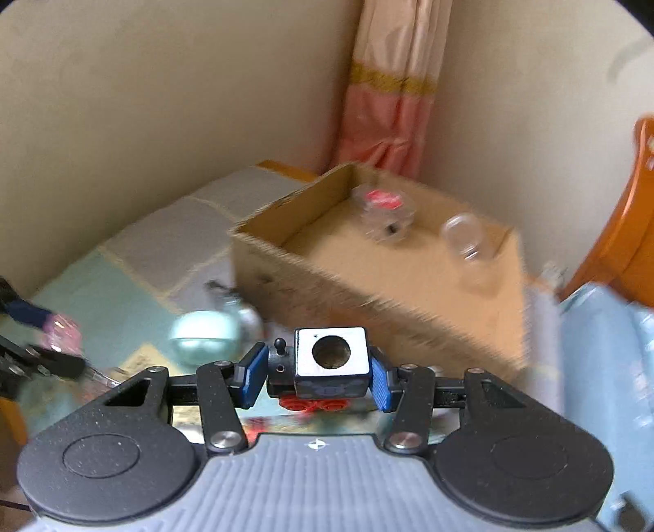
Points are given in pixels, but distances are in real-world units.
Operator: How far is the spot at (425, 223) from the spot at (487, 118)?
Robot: I get 698 mm.
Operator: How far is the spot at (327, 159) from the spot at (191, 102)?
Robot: I get 535 mm.
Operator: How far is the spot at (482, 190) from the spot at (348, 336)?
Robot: I get 1016 mm.
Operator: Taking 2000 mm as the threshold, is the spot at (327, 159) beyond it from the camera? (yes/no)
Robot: No.
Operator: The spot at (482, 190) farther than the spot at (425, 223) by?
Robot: Roughly 512 mm.
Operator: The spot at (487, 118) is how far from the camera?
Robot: About 764 mm from the camera.
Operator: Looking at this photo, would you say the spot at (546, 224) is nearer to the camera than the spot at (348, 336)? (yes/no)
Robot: No.
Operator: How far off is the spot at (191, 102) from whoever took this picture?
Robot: 380 mm.
